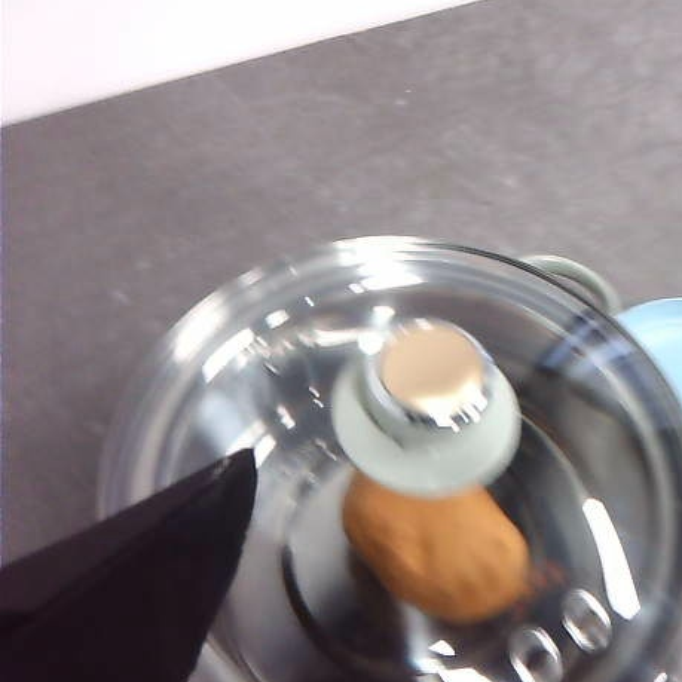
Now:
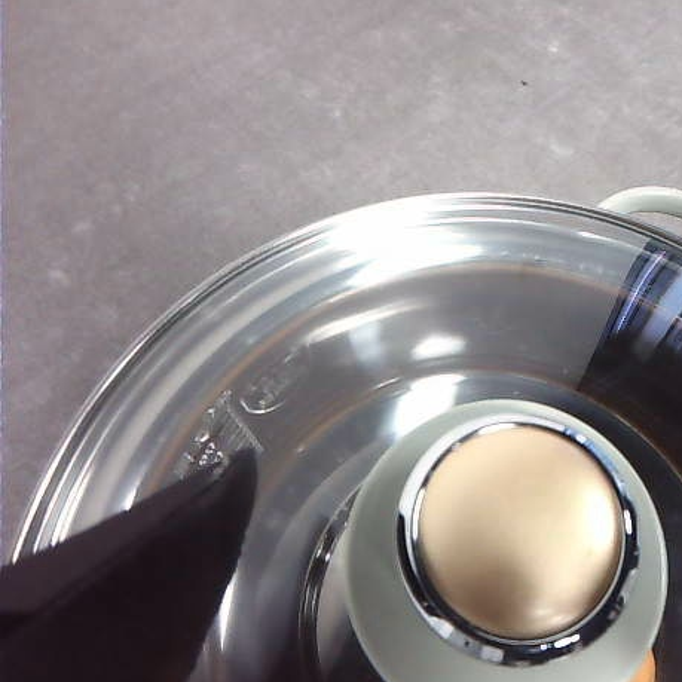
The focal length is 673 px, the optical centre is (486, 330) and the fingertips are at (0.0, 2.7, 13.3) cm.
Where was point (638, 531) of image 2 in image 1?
[493, 387]
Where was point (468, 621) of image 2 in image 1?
[406, 408]
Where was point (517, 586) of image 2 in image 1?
[429, 390]
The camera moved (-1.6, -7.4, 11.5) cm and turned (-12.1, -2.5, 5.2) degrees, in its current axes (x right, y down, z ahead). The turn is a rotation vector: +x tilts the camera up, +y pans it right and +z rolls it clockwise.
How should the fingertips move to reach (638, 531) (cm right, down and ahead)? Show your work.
Match in image 1: (493, 387)
Lens distortion: small
Without the rotation = (493, 387) rotated by (12.1, 2.5, -5.2) degrees = (521, 242)
Parallax in y = 242 − 531 = -289 px
Pixels from centre = 242 − 330 = -88 px
Depth = (focal length × move down − pixels from centre × move ahead) ÷ parallax = (673 × (-7.4) − (-88) × 11.5) ÷ (-289) = (-4980.2 − (-1012)) ÷ (-289) = -3968.2 ÷ (-289) = 13.7 cm
Right of the camera = (x − centre x) × depth ÷ focal length = (638 − 486) × 13.7 ÷ 673 = 3.1 cm
Down from the camera = (y − centre y) × depth ÷ focal length = (531 − 330) × 13.7 ÷ 673 = 4.1 cm
From the fingertips = (right, down, depth) − fingertips = (3.1, 4.1, 13.7) − (0.0, 2.7, 13.3) = (3.1, 1.4, 0.4) cm
Would the fingertips close on that exact spot? maybe
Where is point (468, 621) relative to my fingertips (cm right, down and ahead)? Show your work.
Match in image 1: (406, 408)
Lens distortion: small
Without the rotation = (406, 408) rotated by (12.1, 2.5, -5.2) degrees = (437, 271)
Parallax in y = 271 − 621 = -350 px
Pixels from centre = 271 − 330 = -59 px
Depth = (focal length × move down − pixels from centre × move ahead) ÷ parallax = (673 × (-7.4) − (-59) × 11.5) ÷ (-350) = (-4980.2 − (-678.5)) ÷ (-350) = -4301.7 ÷ (-350) = 12.3 cm
Right of the camera = (x − centre x) × depth ÷ focal length = (468 − 486) × 12.3 ÷ 673 = -0.3 cm
Down from the camera = (y − centre y) × depth ÷ focal length = (621 − 330) × 12.3 ÷ 673 = 5.3 cm
From the fingertips = (right, down, depth) − fingertips = (-0.3, 5.3, 12.3) − (0.0, 2.7, 13.3) = (-0.3, 2.6, -1.0) cm
Would the fingertips close on that exact spot? no
